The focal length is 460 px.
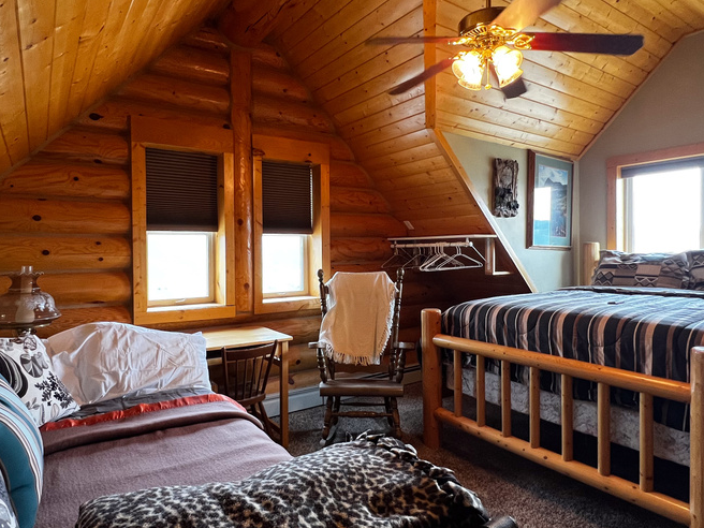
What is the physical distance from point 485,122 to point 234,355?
252 centimetres

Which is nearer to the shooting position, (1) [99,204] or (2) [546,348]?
(2) [546,348]

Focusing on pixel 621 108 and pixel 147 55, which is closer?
pixel 147 55

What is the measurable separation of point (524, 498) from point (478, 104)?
8.36ft

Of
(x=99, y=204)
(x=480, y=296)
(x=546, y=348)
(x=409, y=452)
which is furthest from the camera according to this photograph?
(x=480, y=296)

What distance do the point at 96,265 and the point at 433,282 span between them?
299 cm

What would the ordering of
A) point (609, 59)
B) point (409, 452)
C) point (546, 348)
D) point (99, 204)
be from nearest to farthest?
point (409, 452) → point (546, 348) → point (99, 204) → point (609, 59)

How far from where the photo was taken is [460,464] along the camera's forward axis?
9.06 ft

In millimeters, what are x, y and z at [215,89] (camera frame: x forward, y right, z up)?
(3400, -1042, 1318)

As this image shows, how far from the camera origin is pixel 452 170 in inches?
139

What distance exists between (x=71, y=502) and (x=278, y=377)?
234 cm

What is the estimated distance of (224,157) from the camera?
341cm

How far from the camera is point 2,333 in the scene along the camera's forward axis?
8.92ft

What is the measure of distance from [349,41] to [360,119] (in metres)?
0.62

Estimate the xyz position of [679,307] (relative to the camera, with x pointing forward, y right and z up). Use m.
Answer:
(2.55, 1.74, -0.23)

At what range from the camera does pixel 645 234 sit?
169 inches

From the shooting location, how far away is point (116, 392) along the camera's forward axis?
83.9 inches

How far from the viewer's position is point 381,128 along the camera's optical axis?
365 centimetres

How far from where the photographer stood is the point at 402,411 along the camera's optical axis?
3724 mm

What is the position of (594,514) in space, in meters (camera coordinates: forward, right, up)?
(2.25, 1.13, -1.18)

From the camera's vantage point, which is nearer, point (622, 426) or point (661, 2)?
point (622, 426)

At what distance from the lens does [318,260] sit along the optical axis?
392 cm

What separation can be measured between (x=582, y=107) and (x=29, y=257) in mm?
4353
